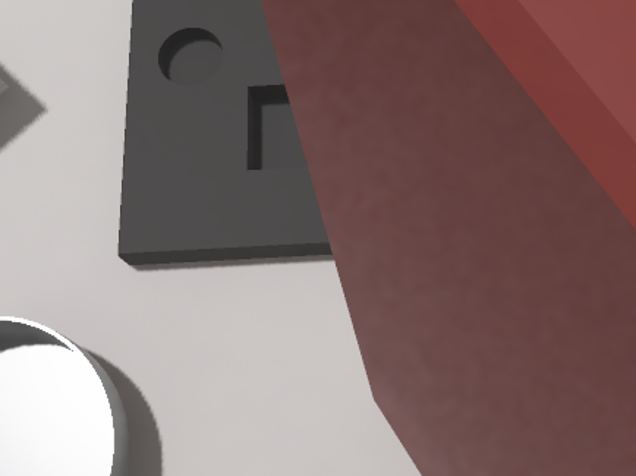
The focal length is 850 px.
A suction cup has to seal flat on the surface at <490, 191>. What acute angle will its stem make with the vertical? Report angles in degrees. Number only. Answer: 90
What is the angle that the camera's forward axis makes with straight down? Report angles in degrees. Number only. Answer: 17
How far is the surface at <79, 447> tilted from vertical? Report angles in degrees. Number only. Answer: 90
